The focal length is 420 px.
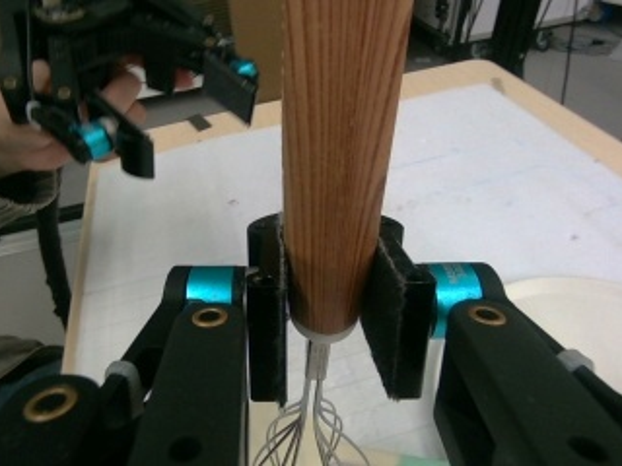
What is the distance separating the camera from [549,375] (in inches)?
2.30

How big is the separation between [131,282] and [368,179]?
32.4 centimetres

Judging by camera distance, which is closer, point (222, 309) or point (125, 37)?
point (222, 309)

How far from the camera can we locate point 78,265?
1.219 ft

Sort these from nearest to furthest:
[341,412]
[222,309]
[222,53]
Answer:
[222,309] < [222,53] < [341,412]

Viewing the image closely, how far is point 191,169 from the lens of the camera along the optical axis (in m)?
0.467

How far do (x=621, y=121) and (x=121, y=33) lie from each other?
1.993 metres

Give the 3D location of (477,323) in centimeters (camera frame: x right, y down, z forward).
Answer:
(2.6, 1.4, 7.0)

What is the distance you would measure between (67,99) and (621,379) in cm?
34.4

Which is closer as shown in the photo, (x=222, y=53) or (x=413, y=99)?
(x=222, y=53)

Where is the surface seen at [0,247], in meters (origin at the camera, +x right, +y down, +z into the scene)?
(-1.064, 0.050, 1.358)

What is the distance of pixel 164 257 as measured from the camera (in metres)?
0.372

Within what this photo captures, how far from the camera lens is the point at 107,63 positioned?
0.755ft

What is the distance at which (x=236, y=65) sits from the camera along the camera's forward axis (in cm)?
24.4

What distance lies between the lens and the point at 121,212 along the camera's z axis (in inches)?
16.61

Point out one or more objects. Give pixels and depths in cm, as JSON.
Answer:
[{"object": "wooden handle", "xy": [343, 146], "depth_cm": 7.4}]

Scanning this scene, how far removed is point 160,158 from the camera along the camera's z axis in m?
0.489

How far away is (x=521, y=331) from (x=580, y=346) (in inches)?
10.34
